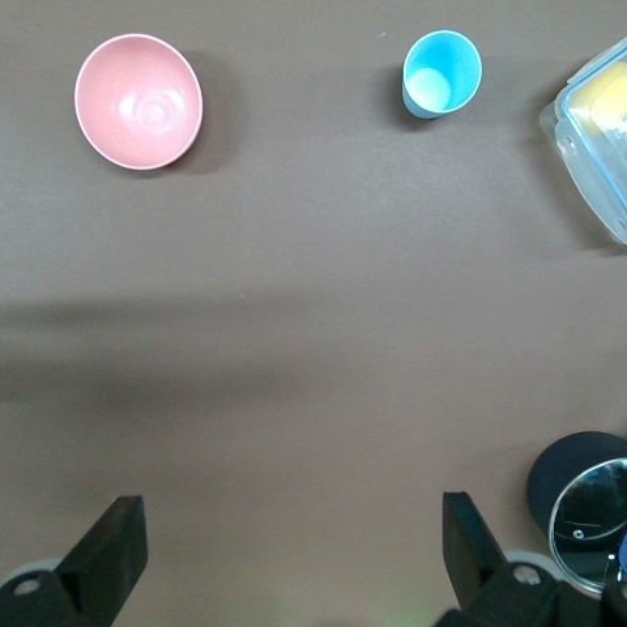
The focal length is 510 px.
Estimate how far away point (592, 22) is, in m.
0.552
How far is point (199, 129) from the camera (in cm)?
57.9
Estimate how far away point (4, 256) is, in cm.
60.8
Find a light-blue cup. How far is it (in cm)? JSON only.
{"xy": [444, 65], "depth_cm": 54.3}
